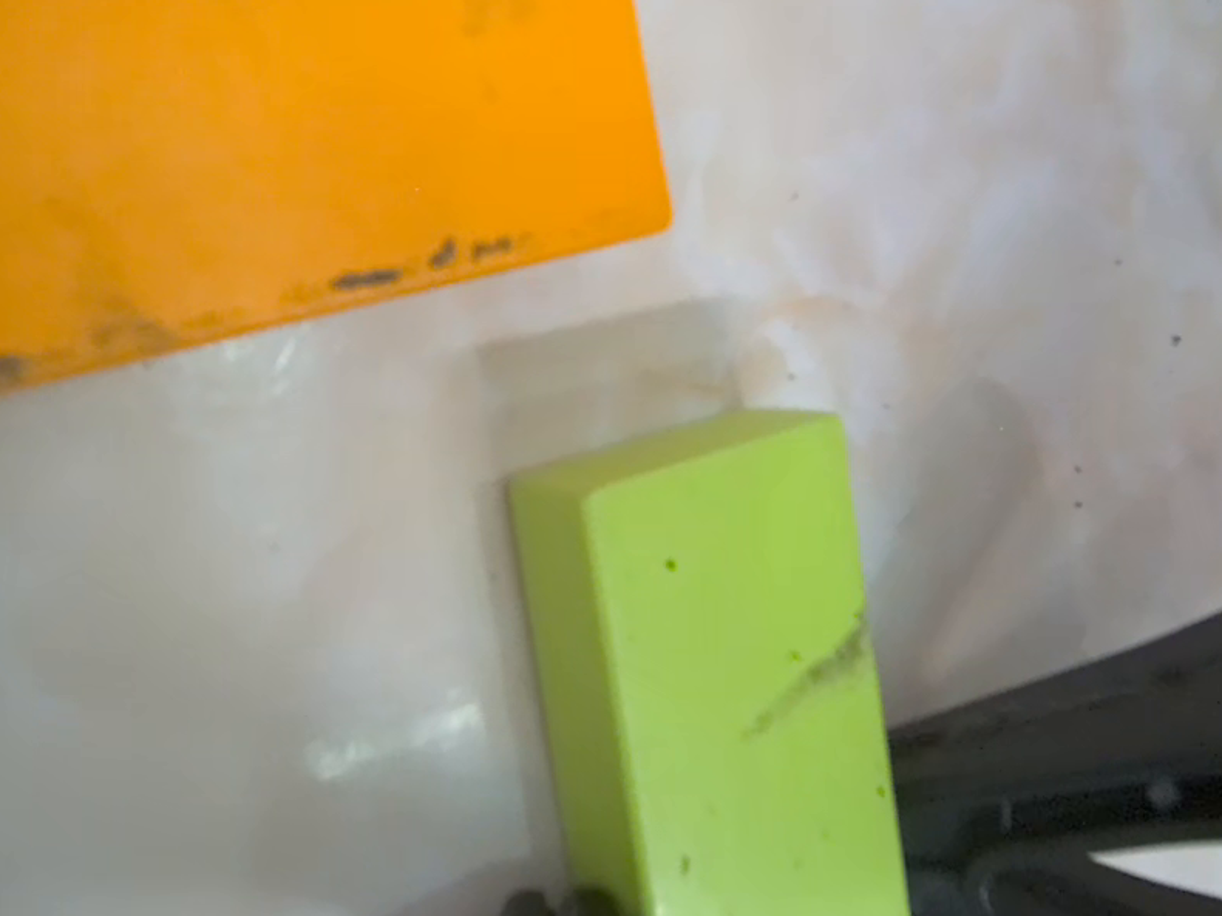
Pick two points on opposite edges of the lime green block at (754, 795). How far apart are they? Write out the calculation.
Physical size ~ 3.0 cm
Opposite edges: (564, 826), (891, 774)
Size in pixels = sqrt((891 - 564)**2 + (826 - 774)**2) = 331 px
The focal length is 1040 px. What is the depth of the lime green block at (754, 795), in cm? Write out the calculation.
Distance = focal length * physical size / size in pixels = 1040 * 3.0 / 331 = 9.4 cm
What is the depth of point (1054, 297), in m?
0.14
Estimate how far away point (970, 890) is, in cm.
10.1
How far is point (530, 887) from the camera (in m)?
0.10
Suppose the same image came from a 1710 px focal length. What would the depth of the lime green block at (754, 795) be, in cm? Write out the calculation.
Distance = focal length * physical size / size in pixels = 1710 * 3.0 / 331 = 15.5 cm
